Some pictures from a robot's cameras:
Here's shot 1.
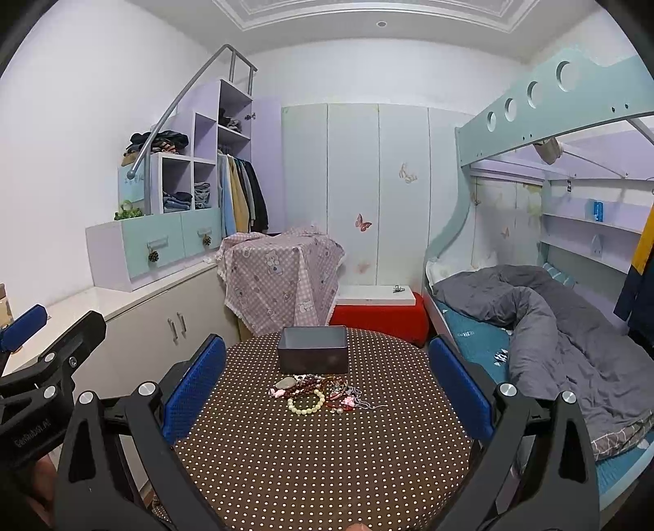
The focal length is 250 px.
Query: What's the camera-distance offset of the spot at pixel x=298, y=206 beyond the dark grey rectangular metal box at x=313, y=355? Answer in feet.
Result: Around 4.7 feet deeper.
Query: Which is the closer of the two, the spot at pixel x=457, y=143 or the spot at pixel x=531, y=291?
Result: the spot at pixel x=531, y=291
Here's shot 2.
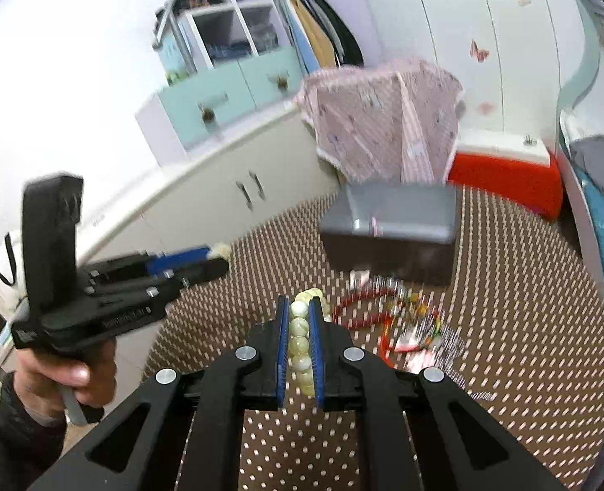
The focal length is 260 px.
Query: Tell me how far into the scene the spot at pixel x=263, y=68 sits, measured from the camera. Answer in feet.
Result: 3.0 feet or so.
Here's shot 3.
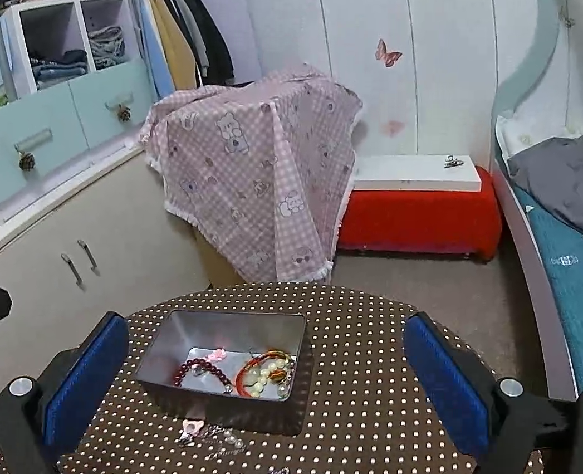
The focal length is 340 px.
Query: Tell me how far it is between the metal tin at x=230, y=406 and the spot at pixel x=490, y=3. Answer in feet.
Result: It comes to 5.4 feet.
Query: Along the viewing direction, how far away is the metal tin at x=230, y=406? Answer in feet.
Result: Looks like 0.8 feet.
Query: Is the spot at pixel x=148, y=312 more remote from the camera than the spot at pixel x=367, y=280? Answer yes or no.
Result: no
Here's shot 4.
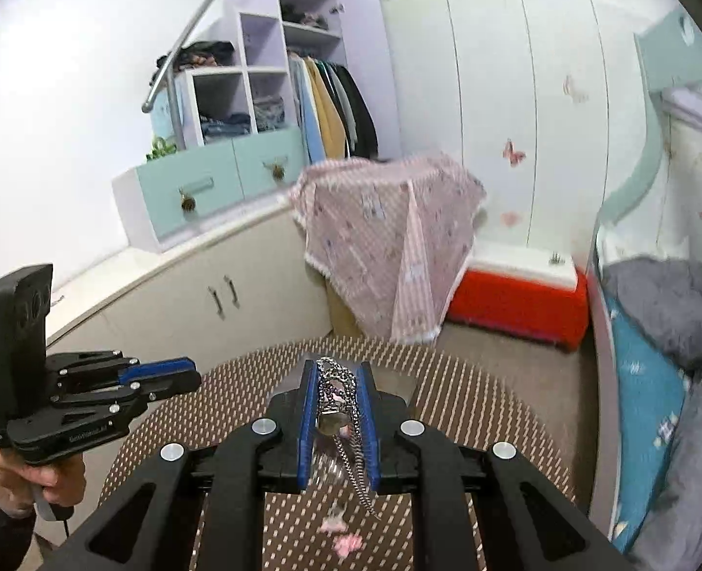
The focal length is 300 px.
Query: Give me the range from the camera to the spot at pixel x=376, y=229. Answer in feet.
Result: I'd estimate 3.4 feet.
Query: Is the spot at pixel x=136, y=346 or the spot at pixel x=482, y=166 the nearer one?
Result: the spot at pixel x=136, y=346
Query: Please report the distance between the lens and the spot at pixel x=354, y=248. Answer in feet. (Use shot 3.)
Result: Maybe 5.0 feet.
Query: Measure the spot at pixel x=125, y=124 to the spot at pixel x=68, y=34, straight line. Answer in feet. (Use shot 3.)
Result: About 1.3 feet apart.
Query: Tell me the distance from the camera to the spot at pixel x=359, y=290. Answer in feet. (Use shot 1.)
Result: Its depth is about 6.2 feet.
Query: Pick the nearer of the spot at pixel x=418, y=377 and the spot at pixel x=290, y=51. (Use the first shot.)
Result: The spot at pixel x=418, y=377 is closer to the camera.
